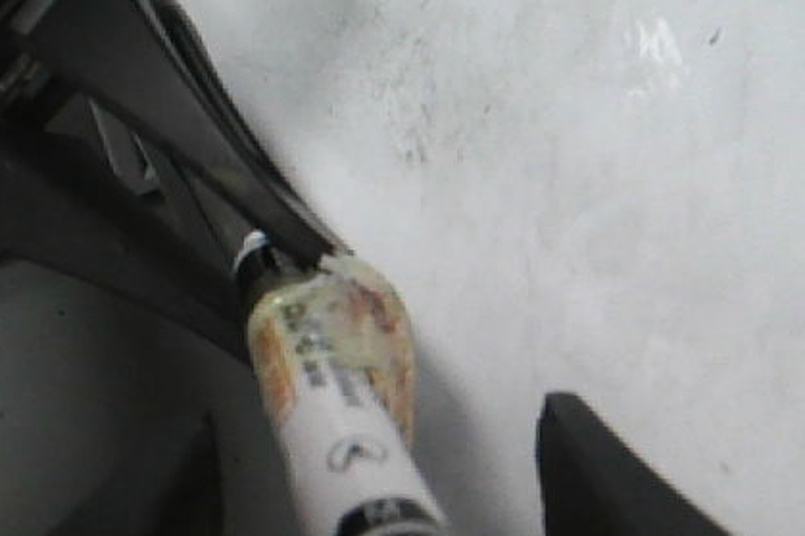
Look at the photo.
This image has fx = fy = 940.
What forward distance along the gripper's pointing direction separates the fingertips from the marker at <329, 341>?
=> 0.9 inches
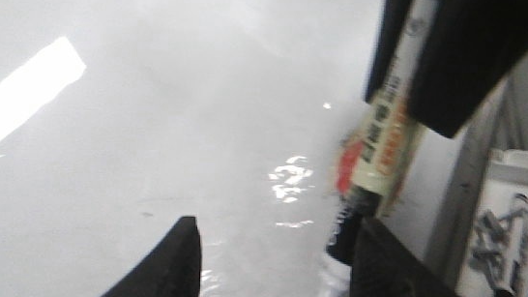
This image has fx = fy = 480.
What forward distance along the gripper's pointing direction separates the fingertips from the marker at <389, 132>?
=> 1.9 inches
